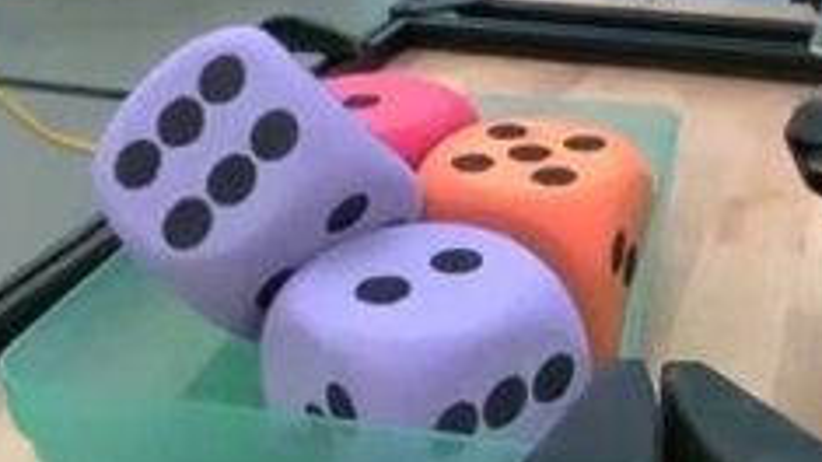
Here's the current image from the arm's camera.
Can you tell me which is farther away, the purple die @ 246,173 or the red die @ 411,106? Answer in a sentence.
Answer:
The red die is the more distant one.
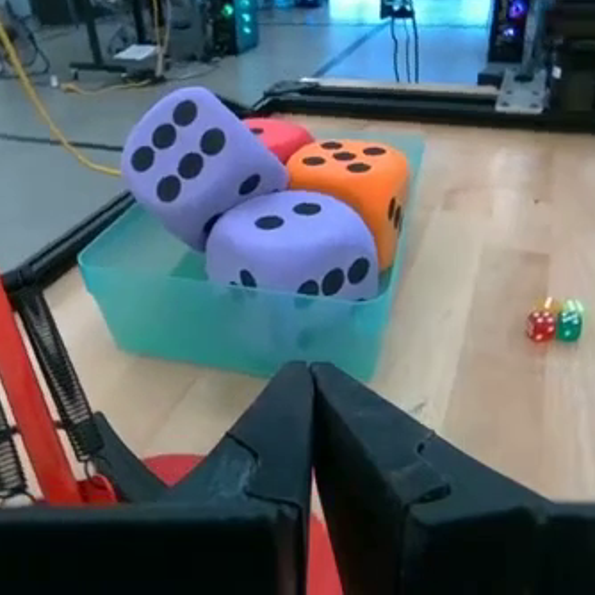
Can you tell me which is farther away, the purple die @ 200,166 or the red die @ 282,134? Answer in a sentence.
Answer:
The red die is the more distant one.
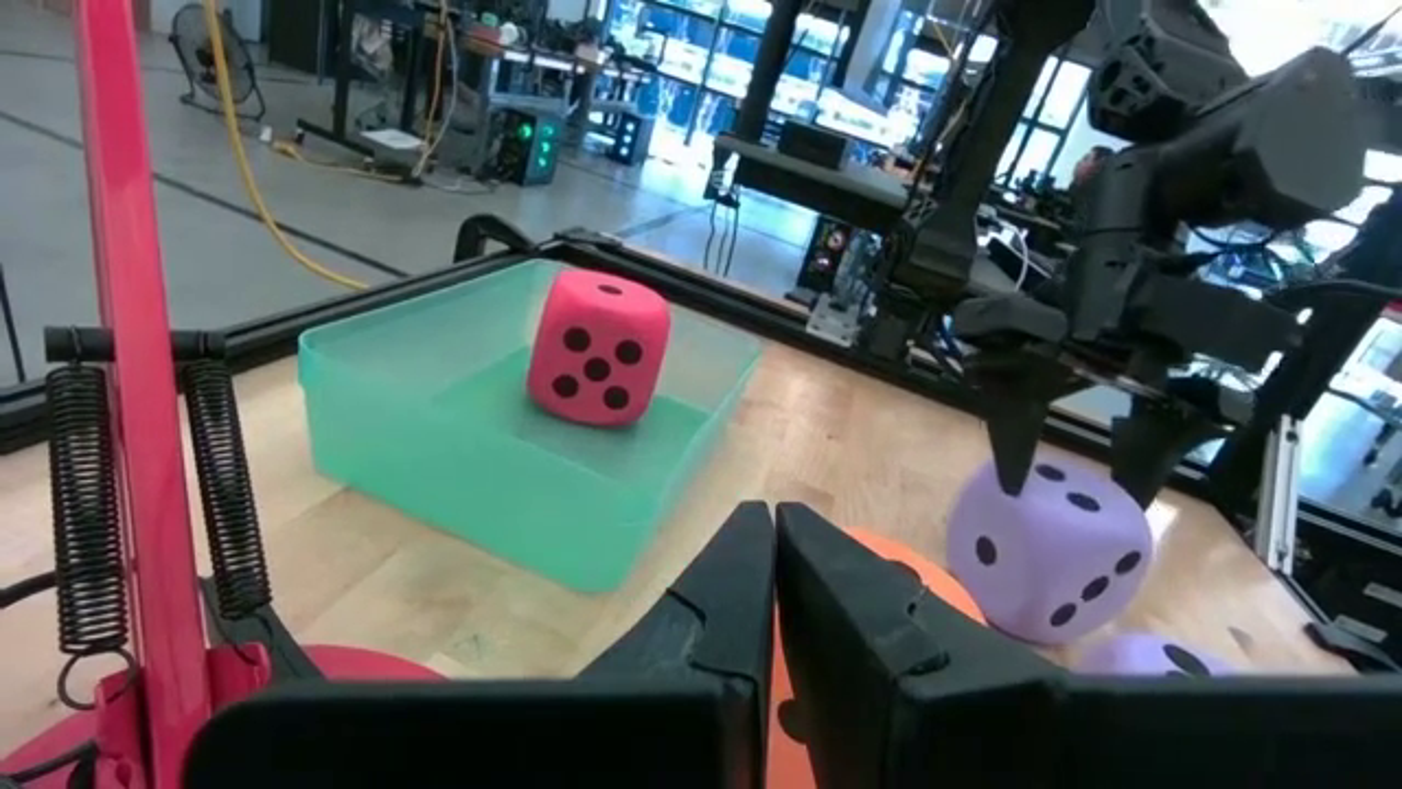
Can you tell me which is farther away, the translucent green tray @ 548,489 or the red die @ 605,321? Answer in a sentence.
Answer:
The red die is the more distant one.
